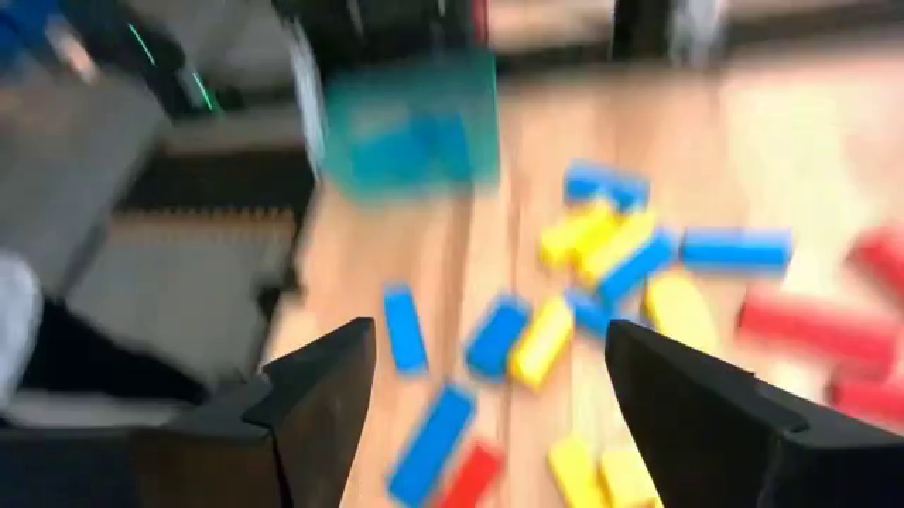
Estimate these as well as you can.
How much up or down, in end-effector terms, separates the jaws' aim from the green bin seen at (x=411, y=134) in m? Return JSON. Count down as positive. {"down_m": -0.005}
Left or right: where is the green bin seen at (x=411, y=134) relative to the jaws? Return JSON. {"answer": "left"}
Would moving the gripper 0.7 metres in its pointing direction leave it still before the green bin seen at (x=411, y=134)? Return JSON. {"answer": false}
